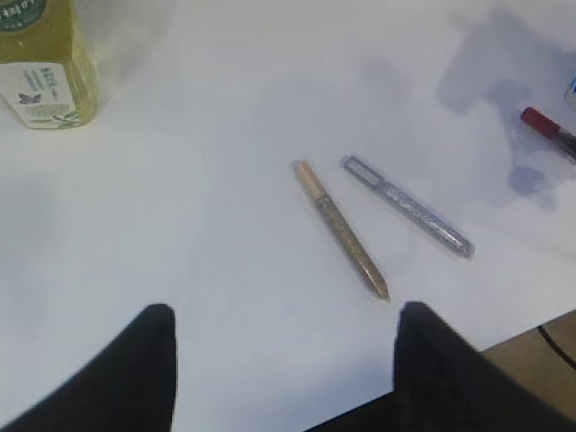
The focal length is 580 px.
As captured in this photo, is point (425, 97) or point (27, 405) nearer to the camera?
point (27, 405)

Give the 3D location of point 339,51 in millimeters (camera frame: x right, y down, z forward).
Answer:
(44, -142, 499)

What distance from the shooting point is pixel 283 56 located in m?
0.488

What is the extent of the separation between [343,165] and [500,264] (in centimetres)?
15.6

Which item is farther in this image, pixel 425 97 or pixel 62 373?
pixel 425 97

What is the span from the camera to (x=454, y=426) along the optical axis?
9.0 centimetres

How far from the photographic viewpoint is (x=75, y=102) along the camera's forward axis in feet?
1.292

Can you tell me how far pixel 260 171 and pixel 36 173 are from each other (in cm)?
17.0

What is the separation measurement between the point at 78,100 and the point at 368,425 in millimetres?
320

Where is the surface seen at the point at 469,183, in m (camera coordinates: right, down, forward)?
(0.155, -0.028, 0.504)

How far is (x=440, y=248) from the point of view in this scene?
0.489m

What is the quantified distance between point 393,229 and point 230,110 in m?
0.165

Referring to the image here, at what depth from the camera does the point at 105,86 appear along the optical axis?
454 millimetres

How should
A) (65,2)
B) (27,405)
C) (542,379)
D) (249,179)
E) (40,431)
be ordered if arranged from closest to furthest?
1. (40,431)
2. (65,2)
3. (27,405)
4. (249,179)
5. (542,379)

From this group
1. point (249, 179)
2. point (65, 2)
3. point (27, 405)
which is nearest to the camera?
point (65, 2)

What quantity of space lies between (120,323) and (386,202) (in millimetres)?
230

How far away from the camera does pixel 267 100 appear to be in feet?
1.572

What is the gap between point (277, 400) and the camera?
1.458 ft

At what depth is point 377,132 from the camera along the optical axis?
494 millimetres

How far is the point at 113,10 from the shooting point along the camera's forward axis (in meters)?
0.466

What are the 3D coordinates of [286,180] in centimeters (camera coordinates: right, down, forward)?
(-0.1, -2.8, 47.2)

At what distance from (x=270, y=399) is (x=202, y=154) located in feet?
0.636

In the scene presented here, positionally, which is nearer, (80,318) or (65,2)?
(65,2)
